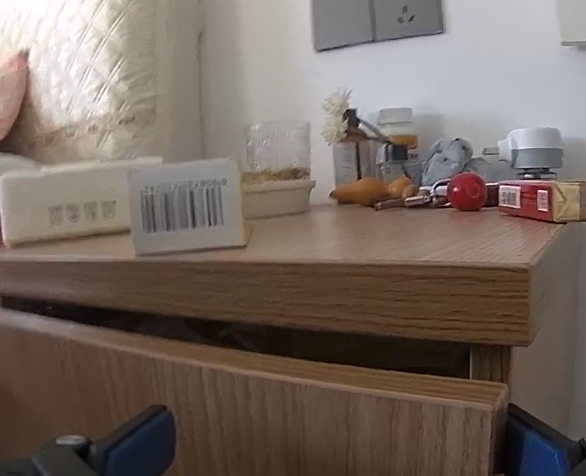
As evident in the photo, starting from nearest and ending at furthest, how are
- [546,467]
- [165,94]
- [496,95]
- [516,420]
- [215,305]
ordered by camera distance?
1. [546,467]
2. [516,420]
3. [215,305]
4. [496,95]
5. [165,94]

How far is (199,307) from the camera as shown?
0.217m

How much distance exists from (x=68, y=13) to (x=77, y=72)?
0.119 meters

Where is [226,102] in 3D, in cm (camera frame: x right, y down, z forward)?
(-9.9, -20.0, 77.3)

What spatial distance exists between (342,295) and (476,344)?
1.88 inches

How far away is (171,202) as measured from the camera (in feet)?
0.771

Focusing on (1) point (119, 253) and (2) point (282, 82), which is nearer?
(1) point (119, 253)

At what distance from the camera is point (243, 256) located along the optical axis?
21.0cm

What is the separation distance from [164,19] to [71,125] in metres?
0.205

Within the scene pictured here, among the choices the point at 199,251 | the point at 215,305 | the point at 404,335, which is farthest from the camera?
the point at 199,251

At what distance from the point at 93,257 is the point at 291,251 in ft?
0.360

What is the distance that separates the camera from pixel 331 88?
686 millimetres

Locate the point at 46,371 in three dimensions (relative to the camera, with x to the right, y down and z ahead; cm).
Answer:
(-10.4, 5.4, 20.3)

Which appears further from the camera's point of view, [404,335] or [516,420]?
[404,335]

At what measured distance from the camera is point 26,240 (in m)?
0.390

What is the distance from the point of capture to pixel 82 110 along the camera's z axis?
73.0 cm

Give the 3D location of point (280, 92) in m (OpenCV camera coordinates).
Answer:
(-0.018, -0.202, 0.725)

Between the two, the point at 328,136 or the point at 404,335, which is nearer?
the point at 404,335

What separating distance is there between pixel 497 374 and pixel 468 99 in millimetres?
501

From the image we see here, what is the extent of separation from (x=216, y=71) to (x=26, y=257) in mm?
545

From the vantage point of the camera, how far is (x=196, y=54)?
2.526ft

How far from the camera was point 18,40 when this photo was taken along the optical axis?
842mm

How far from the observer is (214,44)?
77.3cm
